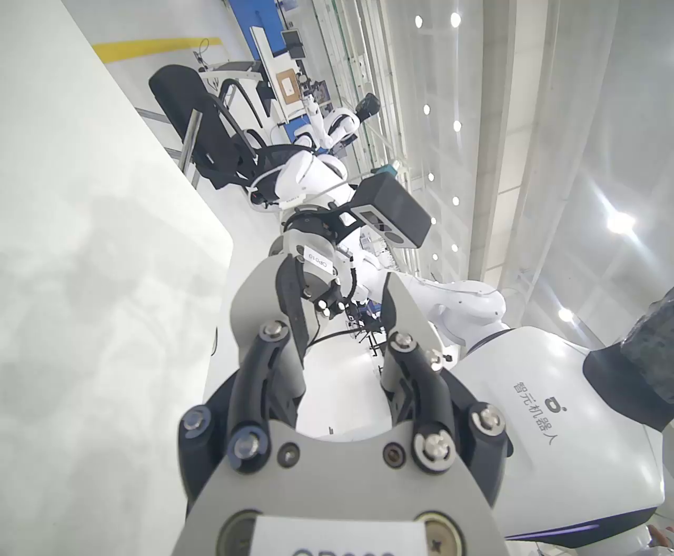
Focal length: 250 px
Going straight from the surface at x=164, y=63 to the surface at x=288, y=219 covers 263 centimeters.
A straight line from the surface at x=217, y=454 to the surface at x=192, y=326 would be 40 centimeters long.
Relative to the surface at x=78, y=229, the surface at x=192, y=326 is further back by 13 centimeters.
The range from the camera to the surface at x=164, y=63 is 184 centimeters.
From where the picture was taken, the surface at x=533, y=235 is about 397 centimeters away.
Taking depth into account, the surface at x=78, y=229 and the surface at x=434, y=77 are 558 centimeters apart.
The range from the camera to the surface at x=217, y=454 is 6 centimeters.
